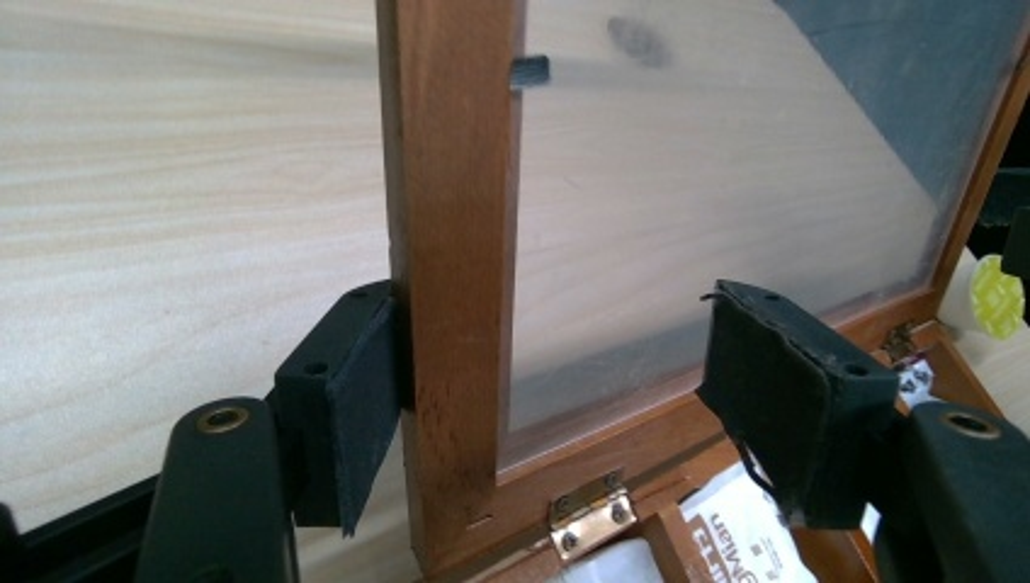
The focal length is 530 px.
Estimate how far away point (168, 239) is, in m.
0.167
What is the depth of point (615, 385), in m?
0.122
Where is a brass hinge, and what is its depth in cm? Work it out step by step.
Pixel: (591, 513)
Opposite edges: (577, 489), (603, 541)
Size in the image = √((603 − 577)² + (541 − 489)²) = 58 px
Actual size ≈ 1.4 cm
Depth = focal length × actual size / size in the image = 530 × 1.4 / 58 = 12.8 cm
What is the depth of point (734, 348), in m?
0.085
